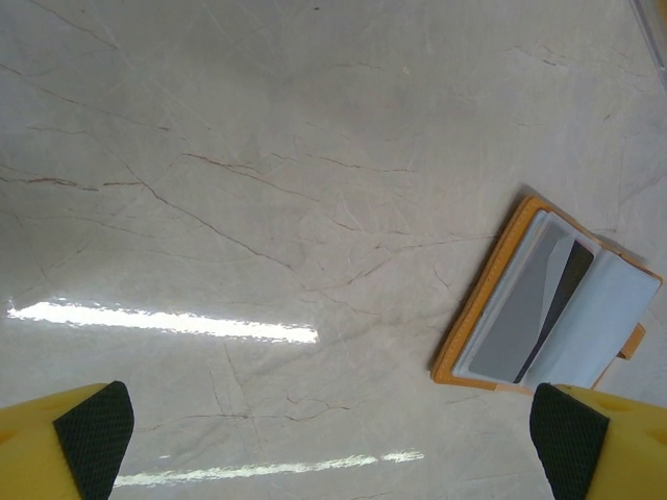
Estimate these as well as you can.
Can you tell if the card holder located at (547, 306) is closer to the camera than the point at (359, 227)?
No
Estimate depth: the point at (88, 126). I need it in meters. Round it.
Measured from the camera, the point at (88, 126) is 0.11 m away.
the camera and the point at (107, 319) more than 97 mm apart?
Yes
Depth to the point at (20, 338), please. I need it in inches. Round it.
In camera coordinates, the point at (20, 338) has a depth of 5 in.
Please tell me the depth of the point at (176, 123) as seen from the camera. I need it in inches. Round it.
The estimated depth of the point at (176, 123) from the camera is 5 in.
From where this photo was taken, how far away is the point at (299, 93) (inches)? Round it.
In this image, the depth of the point at (299, 93) is roughly 5 in.
